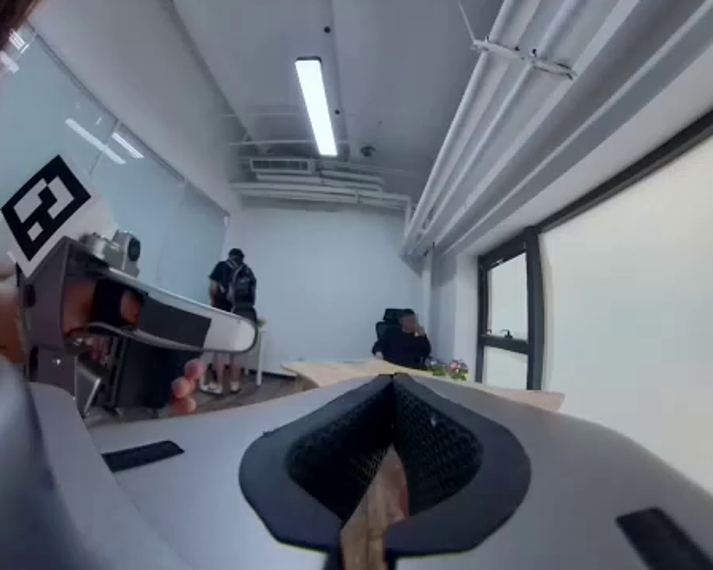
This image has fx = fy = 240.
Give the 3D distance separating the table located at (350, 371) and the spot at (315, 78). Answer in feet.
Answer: 7.1 feet
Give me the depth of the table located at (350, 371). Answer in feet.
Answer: 4.6 feet
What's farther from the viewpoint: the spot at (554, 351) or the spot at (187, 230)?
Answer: the spot at (187, 230)
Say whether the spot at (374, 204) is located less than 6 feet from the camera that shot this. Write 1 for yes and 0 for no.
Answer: 0
